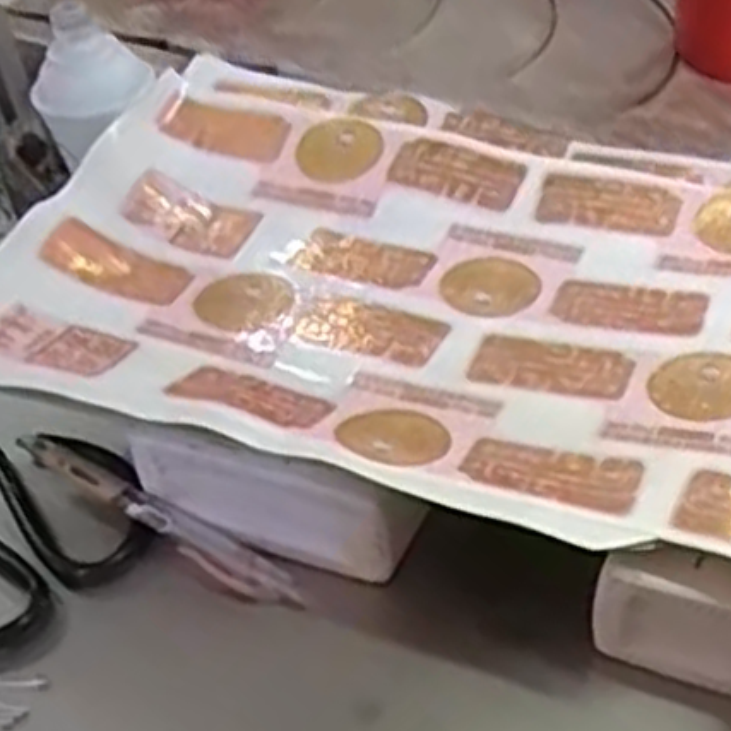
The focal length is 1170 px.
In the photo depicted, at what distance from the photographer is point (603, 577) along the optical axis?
0.38 m

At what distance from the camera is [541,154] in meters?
0.53

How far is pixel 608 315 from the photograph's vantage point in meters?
0.45

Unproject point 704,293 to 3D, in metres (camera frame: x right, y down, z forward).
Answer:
(0.134, -0.028, 0.456)

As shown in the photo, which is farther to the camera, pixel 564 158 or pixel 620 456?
pixel 564 158

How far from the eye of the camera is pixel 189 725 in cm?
39.7

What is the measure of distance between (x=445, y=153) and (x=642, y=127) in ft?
0.43

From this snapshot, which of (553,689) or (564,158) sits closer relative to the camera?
(553,689)

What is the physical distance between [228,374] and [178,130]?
16.2 centimetres

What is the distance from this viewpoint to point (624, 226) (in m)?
0.49

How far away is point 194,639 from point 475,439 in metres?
0.12

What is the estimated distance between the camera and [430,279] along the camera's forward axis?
48.6 centimetres

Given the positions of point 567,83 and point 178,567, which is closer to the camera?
point 178,567

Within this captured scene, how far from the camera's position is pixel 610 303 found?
0.46 meters

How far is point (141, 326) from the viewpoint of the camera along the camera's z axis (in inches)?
18.78

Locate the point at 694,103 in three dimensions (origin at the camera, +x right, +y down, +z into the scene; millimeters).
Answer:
(175, -139, 620)

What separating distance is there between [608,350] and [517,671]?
0.411 feet

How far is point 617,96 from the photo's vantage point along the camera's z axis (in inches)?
25.01

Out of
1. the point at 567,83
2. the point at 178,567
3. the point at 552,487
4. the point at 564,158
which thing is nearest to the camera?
the point at 552,487

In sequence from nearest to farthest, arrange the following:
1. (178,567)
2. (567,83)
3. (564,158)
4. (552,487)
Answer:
(552,487) < (178,567) < (564,158) < (567,83)

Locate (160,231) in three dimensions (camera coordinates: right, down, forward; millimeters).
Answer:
(-89, -58, 528)

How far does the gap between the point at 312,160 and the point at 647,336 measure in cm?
18.7

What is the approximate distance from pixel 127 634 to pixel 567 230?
0.798 ft
